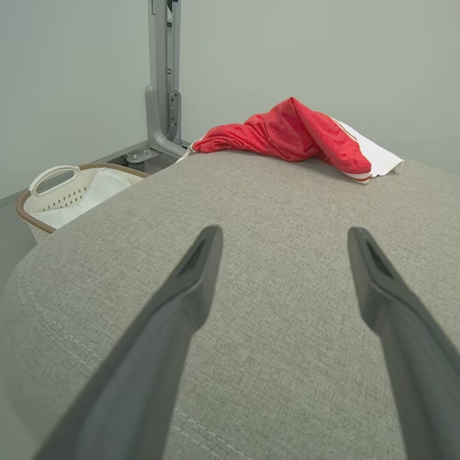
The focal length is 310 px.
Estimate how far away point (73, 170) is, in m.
0.709
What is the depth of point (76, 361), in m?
0.191
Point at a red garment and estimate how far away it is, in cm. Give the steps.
Position in the image: (291, 133)
Edge pixels: (281, 158), (291, 98)
Apparent size = √((291 - 281)² + (158 - 98)²) = 61 px
Physical size ≈ 7.6 cm
Depth = focal length · physical size / apparent size = 310 · 7.6 / 61 = 38.6 cm
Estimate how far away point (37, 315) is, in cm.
21.0
